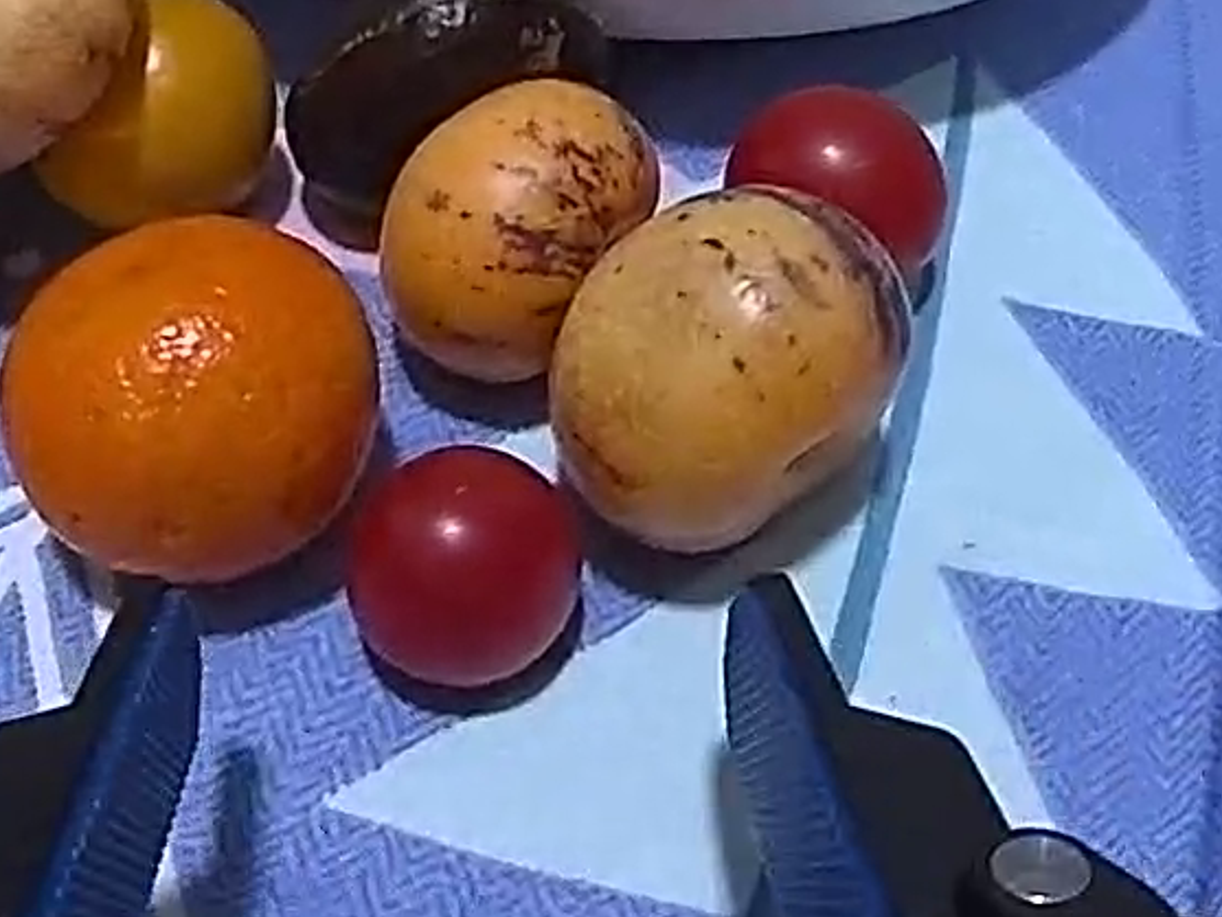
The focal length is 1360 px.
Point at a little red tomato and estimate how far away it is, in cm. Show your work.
Position in the image: (464, 549)
Edge pixels: (464, 446), (464, 689)
Size in the image = 689 - 446 = 243 px
Physical size ≈ 2.7 cm
Depth = focal length · physical size / size in the image = 1360 · 2.7 / 243 = 15.1 cm
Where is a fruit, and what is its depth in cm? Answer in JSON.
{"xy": [185, 391], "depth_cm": 14.3}
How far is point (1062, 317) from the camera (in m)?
0.190
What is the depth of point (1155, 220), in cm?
20.3
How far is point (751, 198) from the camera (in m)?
0.151
